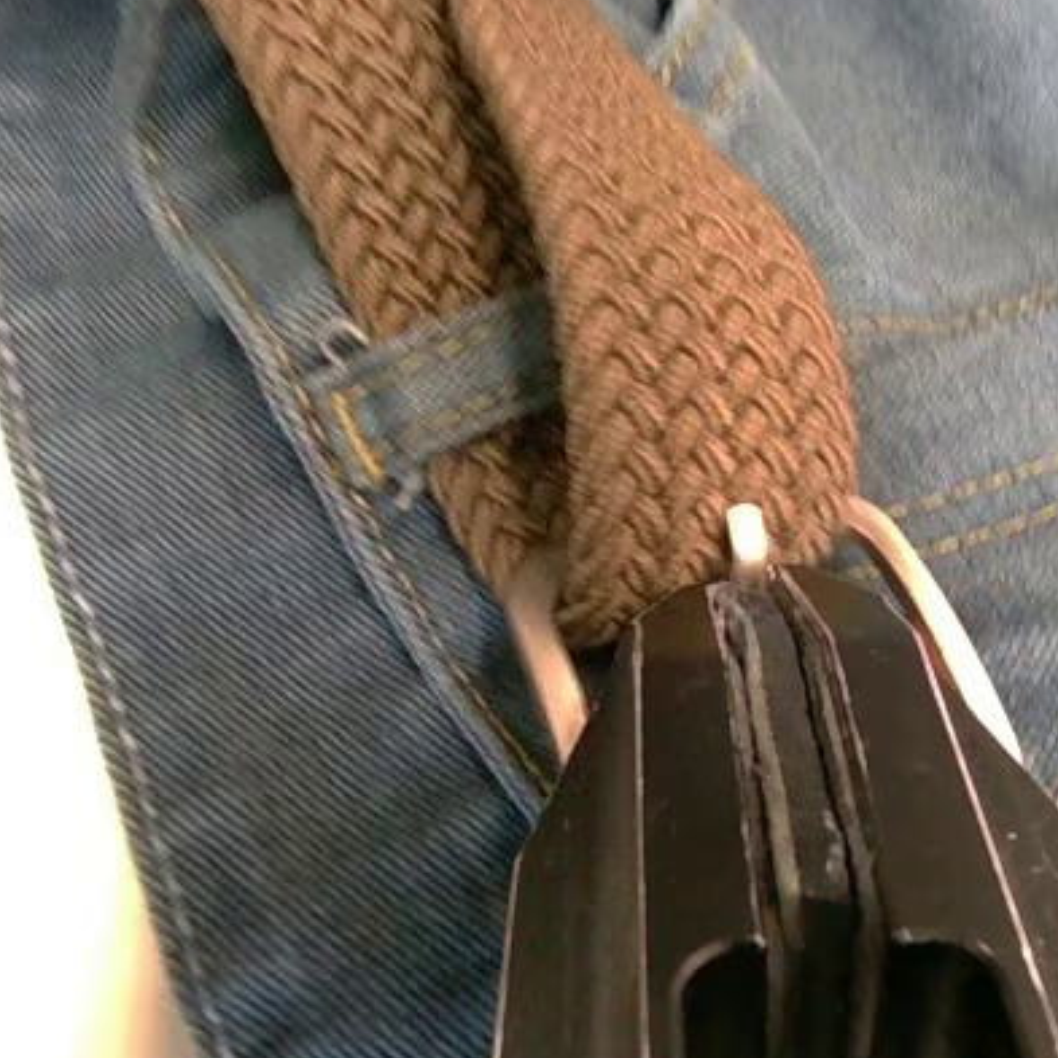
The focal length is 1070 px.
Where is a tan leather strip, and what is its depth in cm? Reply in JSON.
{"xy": [695, 337], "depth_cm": 9.7}
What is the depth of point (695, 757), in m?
0.066
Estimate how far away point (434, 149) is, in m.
0.117
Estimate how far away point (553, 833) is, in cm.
6.5
